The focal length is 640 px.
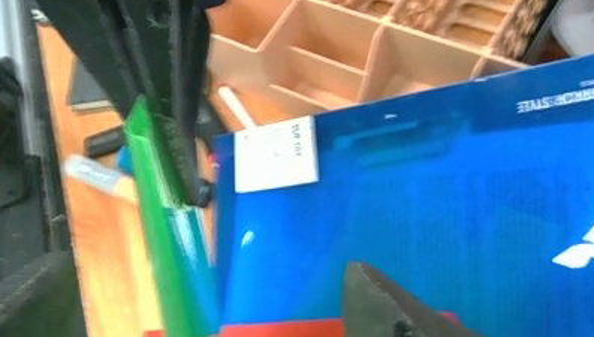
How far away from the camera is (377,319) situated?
112mm

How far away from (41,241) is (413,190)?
0.348 metres

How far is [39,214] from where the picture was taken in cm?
60.1

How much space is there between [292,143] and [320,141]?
0.97 inches

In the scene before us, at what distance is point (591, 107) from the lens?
421mm

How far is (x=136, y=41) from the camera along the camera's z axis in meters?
0.210

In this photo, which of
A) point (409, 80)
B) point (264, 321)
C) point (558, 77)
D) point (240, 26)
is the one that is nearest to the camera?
point (558, 77)

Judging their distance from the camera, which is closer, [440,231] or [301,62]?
[440,231]

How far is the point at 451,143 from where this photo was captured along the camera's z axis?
46.3 centimetres

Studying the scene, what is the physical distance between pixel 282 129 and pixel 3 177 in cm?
30.6

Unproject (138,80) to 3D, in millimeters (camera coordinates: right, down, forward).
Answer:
(-56, -31, 221)

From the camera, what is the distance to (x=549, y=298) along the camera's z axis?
42.2 centimetres

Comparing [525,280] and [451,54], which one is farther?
[451,54]

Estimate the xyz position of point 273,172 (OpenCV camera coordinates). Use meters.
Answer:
(-0.020, 0.004, 0.519)

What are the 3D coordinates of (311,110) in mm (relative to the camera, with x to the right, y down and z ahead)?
(11, -50, 559)

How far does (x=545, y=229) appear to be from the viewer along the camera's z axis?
1.406 feet

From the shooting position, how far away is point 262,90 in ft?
1.899

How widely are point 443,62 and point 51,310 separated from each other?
0.421m

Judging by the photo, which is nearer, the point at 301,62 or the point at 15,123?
the point at 301,62

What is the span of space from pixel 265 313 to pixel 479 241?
0.164 metres

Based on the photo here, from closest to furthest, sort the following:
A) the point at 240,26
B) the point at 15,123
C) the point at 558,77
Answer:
1. the point at 558,77
2. the point at 240,26
3. the point at 15,123

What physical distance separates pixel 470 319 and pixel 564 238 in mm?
80

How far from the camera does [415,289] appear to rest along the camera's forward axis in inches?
18.02
